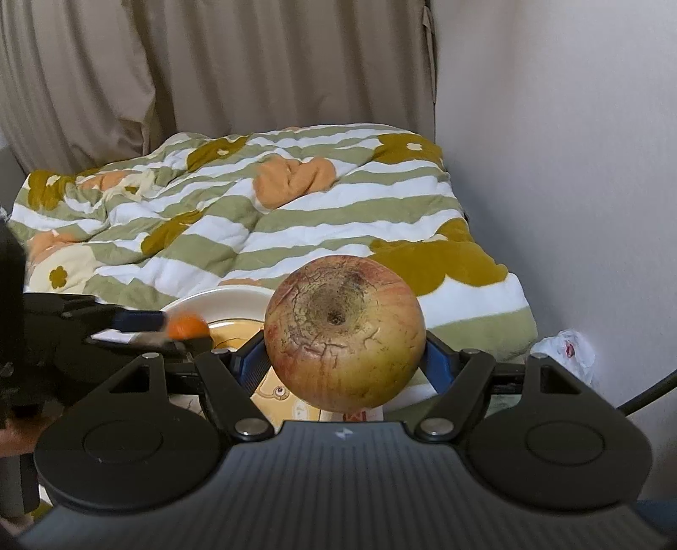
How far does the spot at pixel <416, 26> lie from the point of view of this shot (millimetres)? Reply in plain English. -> The picture puts the spot at pixel <416, 26> at a depth of 890 millimetres.
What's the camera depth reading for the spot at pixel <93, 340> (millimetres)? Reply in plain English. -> The depth of the spot at pixel <93, 340> is 137 millimetres.
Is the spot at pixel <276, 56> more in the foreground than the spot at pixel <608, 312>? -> Nope.
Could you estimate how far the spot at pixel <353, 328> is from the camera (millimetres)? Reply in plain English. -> The distance between the lens and the spot at pixel <353, 328> is 108 millimetres.
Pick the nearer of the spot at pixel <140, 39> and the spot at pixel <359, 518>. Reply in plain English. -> Of the spot at pixel <140, 39> and the spot at pixel <359, 518>, the lower depth value goes to the spot at pixel <359, 518>.
